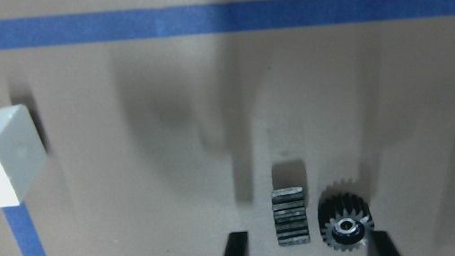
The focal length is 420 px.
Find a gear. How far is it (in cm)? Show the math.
Pixel: (345, 220)
Opposite edges: (336, 195), (354, 248)
Apparent size = √((354 - 336)² + (248 - 195)²) = 56 px
True size ≈ 2.3 cm
Distance = focal length × true size / apparent size = 420 × 2.3 / 56 = 17.2 cm
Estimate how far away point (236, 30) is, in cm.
14.3
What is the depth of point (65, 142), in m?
0.158
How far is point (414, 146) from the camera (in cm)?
16.9
